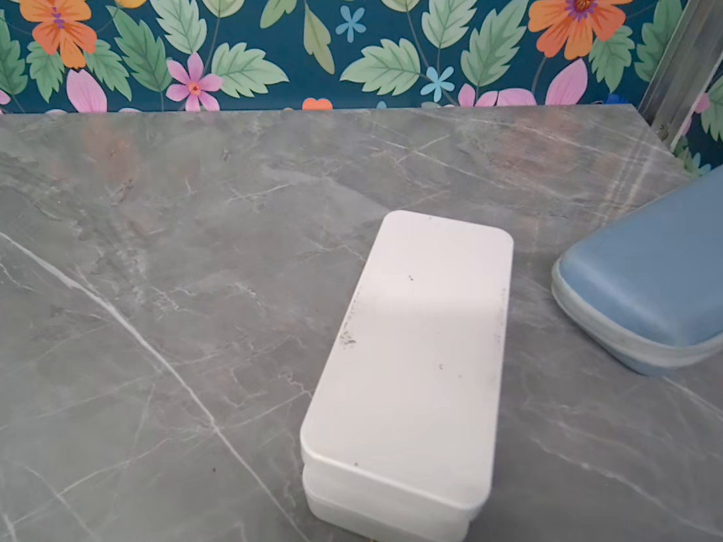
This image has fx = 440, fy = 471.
how long is the thing, the white box
Approximately 5.7 inches.
Quick check: width of the white box?
Approximately 2.5 inches.
Which is farther out, the pale blue case or the white box?
The pale blue case.
